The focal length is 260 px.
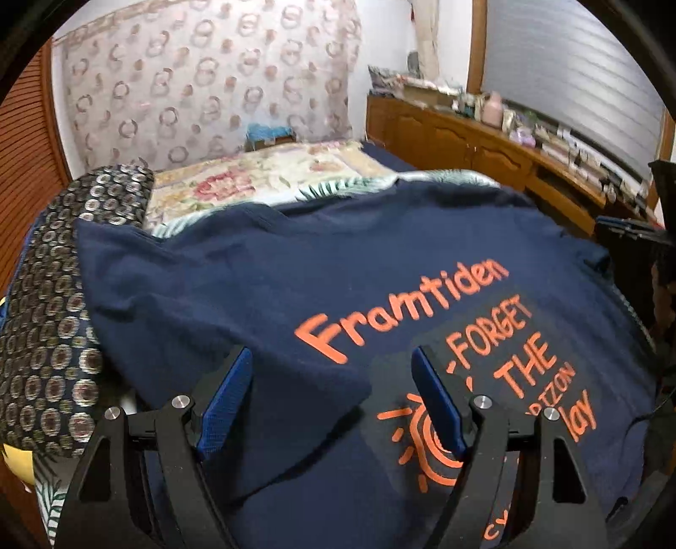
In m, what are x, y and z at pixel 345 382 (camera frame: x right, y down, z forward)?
(0.007, 0.048, 0.123)

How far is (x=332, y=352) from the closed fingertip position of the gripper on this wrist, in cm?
2.6

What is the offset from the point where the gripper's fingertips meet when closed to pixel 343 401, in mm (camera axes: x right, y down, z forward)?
(6, 22, -11)

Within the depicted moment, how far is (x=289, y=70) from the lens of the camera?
4.531ft

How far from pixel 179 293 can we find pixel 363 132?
7.495 ft

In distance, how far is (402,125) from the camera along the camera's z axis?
1591 millimetres

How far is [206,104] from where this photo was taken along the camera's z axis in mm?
1325

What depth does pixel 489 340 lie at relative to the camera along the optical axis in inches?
6.44

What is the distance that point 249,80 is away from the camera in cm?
133.5

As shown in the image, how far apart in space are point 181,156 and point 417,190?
6.120 ft

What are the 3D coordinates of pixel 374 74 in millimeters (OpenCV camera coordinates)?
(347, -1711, 1601)

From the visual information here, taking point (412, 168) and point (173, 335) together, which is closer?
point (173, 335)

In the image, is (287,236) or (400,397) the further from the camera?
(287,236)

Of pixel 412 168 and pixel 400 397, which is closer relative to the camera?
pixel 400 397

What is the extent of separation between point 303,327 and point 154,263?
0.129m

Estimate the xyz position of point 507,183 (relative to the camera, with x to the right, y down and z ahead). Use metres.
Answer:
(0.911, -0.528, 1.059)

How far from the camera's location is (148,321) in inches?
4.92

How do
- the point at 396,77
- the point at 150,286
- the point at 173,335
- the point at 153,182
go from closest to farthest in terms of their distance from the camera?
the point at 173,335, the point at 150,286, the point at 153,182, the point at 396,77

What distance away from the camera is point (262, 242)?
0.735 feet

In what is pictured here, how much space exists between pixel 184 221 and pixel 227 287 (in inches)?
5.20

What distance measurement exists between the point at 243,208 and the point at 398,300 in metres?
0.171

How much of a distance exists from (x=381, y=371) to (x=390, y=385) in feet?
0.034

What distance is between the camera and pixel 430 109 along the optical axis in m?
1.318

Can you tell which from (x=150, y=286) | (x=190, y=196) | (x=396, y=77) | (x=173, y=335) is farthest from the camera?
(x=396, y=77)

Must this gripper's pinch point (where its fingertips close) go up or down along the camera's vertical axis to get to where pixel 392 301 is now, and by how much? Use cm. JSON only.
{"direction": "up", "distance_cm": 2.3}

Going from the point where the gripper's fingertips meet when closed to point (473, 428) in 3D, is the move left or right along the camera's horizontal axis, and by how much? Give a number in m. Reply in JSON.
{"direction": "right", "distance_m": 0.043}

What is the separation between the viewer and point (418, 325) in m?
0.173
